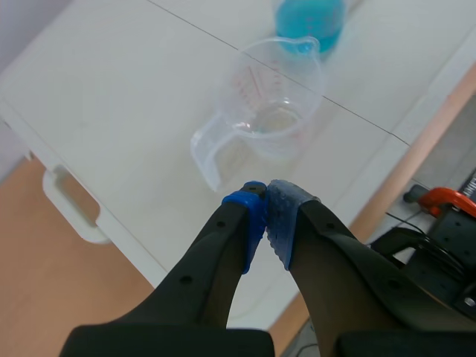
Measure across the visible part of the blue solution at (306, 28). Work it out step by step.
Actual span ~ 7.0 cm
Edge pixels: (276, 28), (341, 28)
Span in pixels = 341 - 276 = 65 px
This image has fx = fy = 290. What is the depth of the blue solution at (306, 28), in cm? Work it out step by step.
Distance = focal length * actual span / span in pixels = 290 * 7.0 / 65 = 31.2 cm
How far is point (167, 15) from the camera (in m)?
0.416
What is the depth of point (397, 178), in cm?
49.6
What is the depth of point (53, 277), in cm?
58.6
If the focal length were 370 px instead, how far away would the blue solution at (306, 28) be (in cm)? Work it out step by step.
Distance = focal length * actual span / span in pixels = 370 * 7.0 / 65 = 39.8 cm
